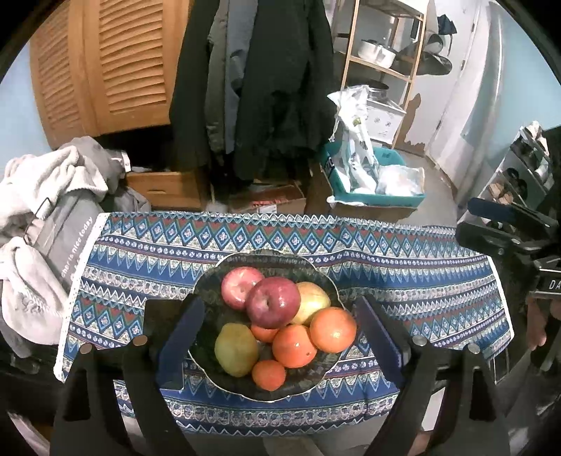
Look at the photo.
Prompt: Can you tell whether the red apple seen at [273, 301] is broader than 0.1m?
1: Yes
2: No
Response: 2

Prompt: Find the depth of the red apple seen at [273, 301].
1: 0.257m
2: 0.480m
3: 0.138m
4: 0.896m
Response: 1

Prompt: Tell me how far into the scene the yellow fruit seen at [236, 350] sits, measured from the camera.
1: 0.256m
2: 0.134m
Response: 1

